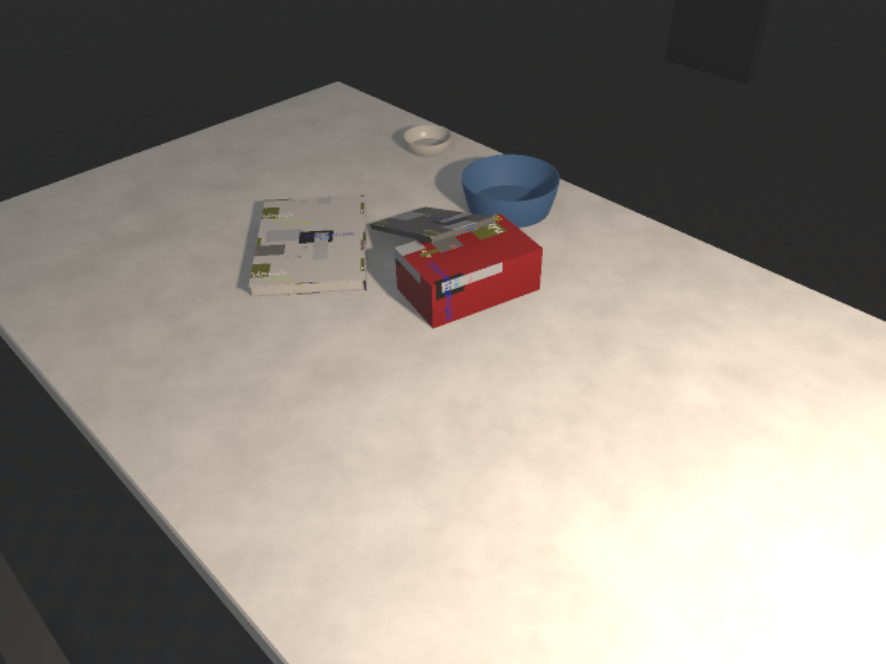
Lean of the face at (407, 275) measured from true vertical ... 0°
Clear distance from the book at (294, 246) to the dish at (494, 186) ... 0.122 metres
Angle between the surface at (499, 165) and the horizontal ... 80°
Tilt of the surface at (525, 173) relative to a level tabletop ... 77°
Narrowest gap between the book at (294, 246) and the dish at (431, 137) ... 0.138 metres
